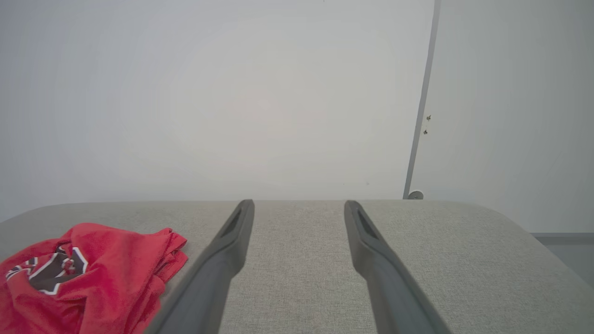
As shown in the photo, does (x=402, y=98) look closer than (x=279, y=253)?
No

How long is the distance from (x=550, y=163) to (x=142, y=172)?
116.1 centimetres

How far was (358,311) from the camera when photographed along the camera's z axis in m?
0.246

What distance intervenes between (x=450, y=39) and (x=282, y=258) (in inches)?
23.57

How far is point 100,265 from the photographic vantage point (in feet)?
0.756

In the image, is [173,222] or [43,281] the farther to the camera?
[173,222]

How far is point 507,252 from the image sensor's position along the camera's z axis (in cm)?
32.4

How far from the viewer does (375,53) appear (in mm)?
505

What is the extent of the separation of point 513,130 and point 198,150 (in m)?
0.841

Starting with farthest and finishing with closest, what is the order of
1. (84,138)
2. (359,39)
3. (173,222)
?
1. (84,138)
2. (359,39)
3. (173,222)

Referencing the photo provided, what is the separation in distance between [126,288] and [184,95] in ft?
1.505

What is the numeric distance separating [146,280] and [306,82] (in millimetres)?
470

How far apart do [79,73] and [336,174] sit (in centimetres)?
70.2

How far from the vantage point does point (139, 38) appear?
0.518 metres

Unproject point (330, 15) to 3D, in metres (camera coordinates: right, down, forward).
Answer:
(0.072, -0.321, 0.483)

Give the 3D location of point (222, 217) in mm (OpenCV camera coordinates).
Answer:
(-134, 93, 422)

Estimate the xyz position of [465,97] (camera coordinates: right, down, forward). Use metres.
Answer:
(0.427, -0.175, 0.573)

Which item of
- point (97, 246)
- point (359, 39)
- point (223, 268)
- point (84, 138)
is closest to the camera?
point (223, 268)

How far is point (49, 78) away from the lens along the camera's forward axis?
22.18 inches

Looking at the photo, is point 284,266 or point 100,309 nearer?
point 100,309

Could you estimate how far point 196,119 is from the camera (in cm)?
58.5

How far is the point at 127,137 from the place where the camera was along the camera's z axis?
61.3 cm

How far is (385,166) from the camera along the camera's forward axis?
23.82 inches
